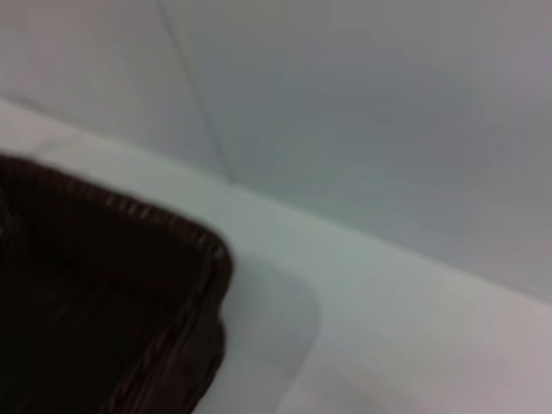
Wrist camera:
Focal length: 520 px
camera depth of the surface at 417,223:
350 millimeters
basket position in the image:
104,294
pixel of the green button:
no green button in this image
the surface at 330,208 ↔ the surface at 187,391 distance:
168 millimeters
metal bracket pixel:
not in view
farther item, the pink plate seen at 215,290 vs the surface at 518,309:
not visible
